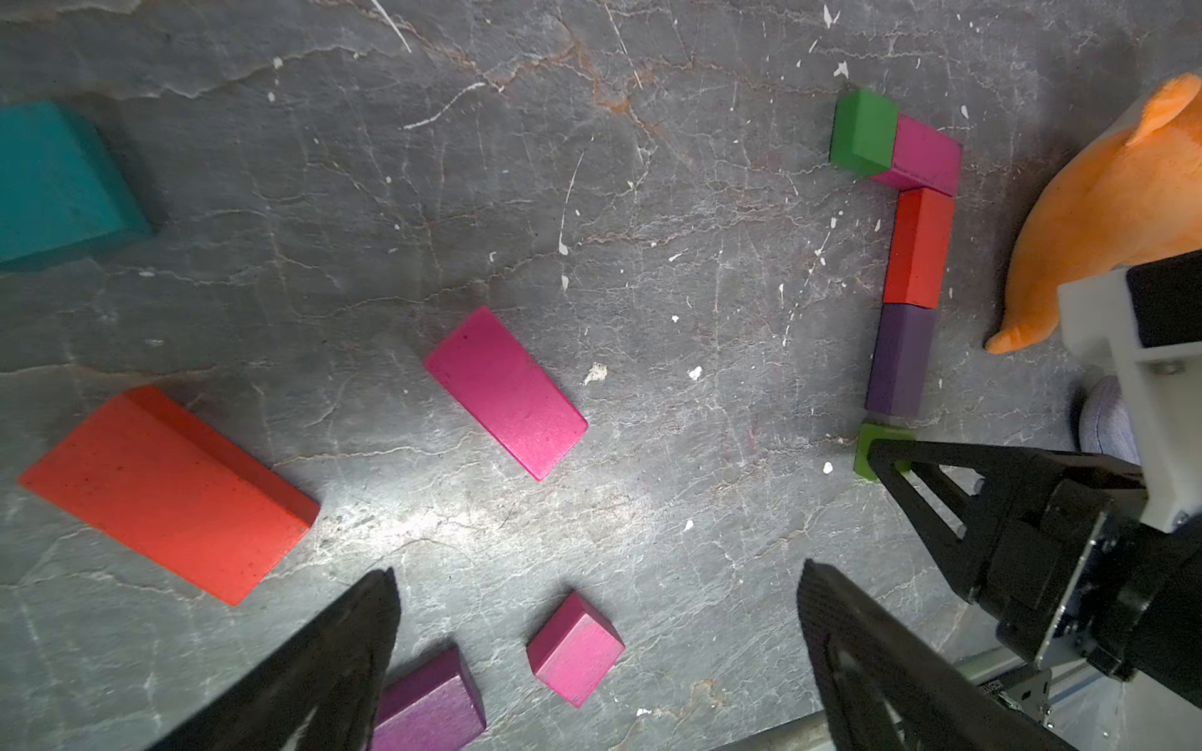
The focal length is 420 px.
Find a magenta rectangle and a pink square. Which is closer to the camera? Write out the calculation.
Magenta rectangle: pixel (506, 393), depth ≈ 15.2 cm
Pink square: pixel (577, 648), depth ≈ 17.5 cm
Compare the depths: 15.2 < 17.5
Closer to the camera: magenta rectangle
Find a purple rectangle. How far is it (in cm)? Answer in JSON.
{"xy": [429, 705], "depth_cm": 15.3}
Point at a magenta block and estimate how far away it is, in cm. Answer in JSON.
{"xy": [927, 158], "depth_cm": 22.7}
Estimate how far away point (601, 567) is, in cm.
19.3
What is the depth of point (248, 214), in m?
0.129
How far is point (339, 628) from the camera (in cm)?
7.6
